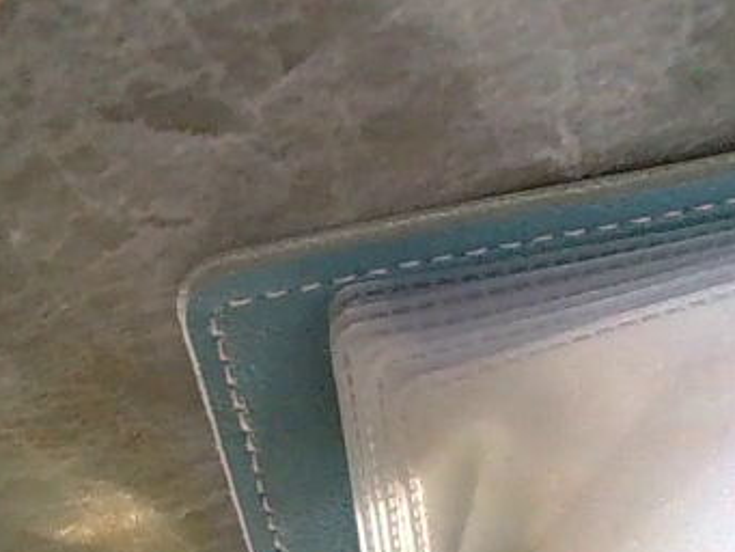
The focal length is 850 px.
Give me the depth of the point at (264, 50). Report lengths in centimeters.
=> 6.5
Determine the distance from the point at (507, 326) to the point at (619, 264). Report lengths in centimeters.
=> 1.2
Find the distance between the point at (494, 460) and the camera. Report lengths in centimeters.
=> 8.0
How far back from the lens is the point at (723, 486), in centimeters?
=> 8.8
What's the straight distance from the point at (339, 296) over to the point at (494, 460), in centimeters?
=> 2.1
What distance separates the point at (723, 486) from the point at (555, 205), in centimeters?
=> 3.7
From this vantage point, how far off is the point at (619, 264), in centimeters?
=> 7.6
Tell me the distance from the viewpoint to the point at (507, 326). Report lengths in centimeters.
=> 7.4
